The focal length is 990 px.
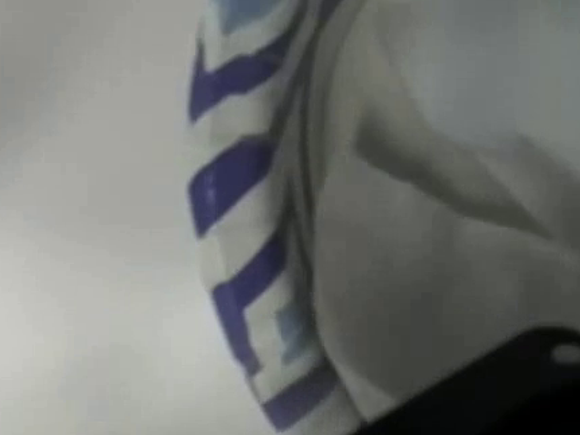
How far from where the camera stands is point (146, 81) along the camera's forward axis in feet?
0.58

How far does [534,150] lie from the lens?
155 mm

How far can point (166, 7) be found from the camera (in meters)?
0.18

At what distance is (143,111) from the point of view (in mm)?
178

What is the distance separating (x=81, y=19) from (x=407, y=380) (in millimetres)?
80

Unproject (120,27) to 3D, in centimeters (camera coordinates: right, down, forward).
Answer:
(-2.7, -3.2, 17.7)

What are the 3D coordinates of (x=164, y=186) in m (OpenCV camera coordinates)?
(-0.021, -0.005, 0.180)

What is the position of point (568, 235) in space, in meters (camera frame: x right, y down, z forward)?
(0.044, 0.003, 0.154)

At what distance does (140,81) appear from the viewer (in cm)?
17.8

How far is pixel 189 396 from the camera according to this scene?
182mm

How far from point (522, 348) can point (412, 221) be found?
0.05 metres

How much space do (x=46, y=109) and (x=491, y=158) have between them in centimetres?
7.3

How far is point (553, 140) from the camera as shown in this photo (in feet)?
0.50

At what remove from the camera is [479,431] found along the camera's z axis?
4.10 inches

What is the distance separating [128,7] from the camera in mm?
177
